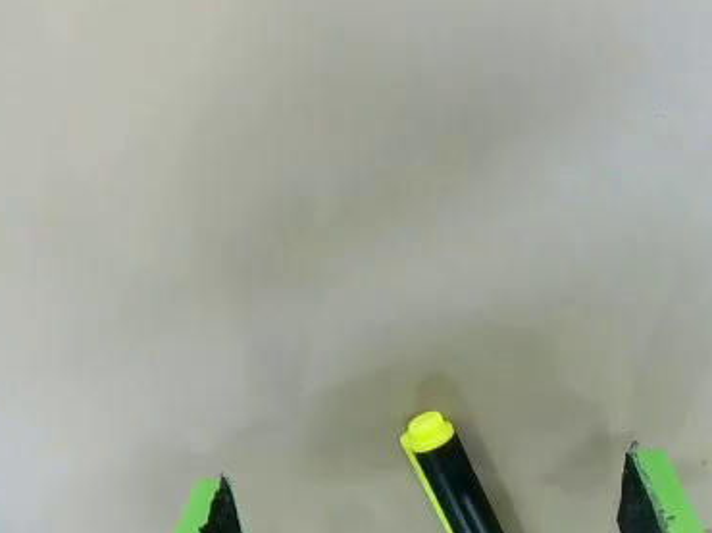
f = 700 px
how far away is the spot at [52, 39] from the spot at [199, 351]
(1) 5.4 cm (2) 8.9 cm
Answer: 2
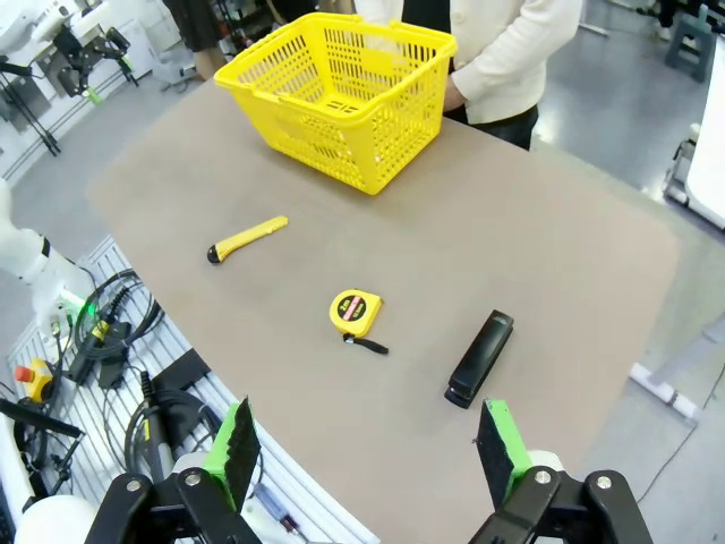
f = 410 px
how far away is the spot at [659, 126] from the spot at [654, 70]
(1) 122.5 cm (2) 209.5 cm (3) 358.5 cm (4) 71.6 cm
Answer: 4
